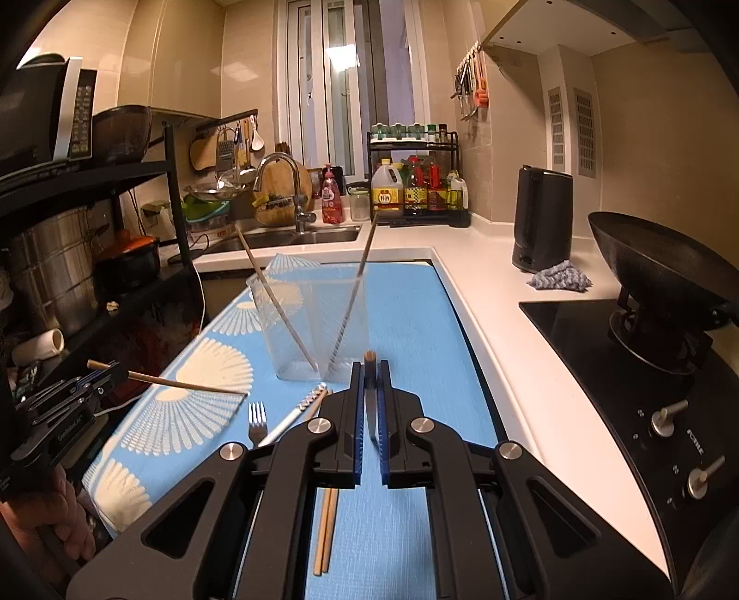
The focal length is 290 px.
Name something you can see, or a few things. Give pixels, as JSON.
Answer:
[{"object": "clear container", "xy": [314, 323]}]

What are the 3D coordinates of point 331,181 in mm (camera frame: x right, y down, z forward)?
(-168, -550, 1199)

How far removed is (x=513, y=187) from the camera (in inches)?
31.54

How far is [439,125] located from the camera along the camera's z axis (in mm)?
1049

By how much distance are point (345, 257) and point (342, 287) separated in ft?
1.69

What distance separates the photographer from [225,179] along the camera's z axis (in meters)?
1.20

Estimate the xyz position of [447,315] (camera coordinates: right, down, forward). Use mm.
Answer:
(152, 25, 538)

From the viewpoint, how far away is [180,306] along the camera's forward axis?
0.92 metres

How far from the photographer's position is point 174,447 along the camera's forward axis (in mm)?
262

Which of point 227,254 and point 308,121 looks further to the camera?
point 308,121

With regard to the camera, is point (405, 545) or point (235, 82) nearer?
point (405, 545)

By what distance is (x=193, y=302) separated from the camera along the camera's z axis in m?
0.89

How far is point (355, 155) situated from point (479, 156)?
66.4 centimetres

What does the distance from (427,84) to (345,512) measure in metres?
1.53

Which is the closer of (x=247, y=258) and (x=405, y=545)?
(x=405, y=545)

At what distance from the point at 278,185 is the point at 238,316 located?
2.631ft

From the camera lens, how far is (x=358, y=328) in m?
0.35

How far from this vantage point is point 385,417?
0.283 feet
